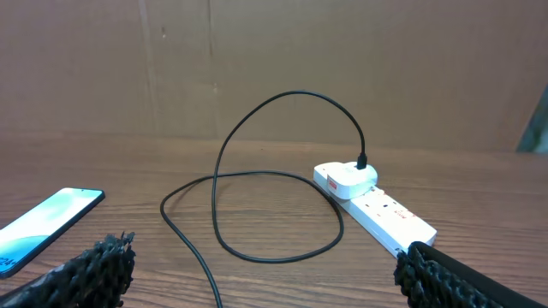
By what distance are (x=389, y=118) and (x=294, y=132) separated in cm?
20.5

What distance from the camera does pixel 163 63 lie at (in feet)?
1.938

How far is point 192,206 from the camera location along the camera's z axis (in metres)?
0.413

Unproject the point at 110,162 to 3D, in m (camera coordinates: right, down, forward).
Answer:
(-0.310, 0.020, 0.533)

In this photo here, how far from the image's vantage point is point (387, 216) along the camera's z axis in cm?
35.8

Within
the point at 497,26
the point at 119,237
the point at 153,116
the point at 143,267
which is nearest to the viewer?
the point at 143,267

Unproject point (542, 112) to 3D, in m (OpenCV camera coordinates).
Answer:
(0.555, -0.083, 0.565)

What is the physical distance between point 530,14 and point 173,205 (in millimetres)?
699

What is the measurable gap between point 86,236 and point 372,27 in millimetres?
580

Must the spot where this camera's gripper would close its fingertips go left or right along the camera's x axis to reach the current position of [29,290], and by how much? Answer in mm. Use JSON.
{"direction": "left", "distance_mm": 53}

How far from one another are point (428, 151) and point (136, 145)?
24.97 inches

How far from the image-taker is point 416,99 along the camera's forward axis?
0.576m

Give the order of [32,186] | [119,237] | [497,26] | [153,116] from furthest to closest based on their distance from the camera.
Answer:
[153,116], [497,26], [32,186], [119,237]

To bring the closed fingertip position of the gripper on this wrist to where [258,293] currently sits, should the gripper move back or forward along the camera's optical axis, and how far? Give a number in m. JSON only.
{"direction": "forward", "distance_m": 0.191}

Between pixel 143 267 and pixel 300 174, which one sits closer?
pixel 143 267

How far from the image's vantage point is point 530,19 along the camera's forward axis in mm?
500

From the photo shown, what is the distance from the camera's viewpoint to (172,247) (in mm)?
340

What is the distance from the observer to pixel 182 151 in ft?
1.914

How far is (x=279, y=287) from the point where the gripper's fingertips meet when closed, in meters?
0.225

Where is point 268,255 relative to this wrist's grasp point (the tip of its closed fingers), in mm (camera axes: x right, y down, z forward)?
(-4, 87, 236)

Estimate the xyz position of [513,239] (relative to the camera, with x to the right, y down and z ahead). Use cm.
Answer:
(31.3, 11.3, 35.6)

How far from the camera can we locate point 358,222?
1.261ft

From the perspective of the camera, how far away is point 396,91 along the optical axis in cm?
57.3

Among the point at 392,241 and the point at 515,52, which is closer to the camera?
the point at 392,241

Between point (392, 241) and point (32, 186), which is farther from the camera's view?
point (32, 186)

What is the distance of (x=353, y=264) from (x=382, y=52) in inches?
16.38

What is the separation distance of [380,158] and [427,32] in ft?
0.840
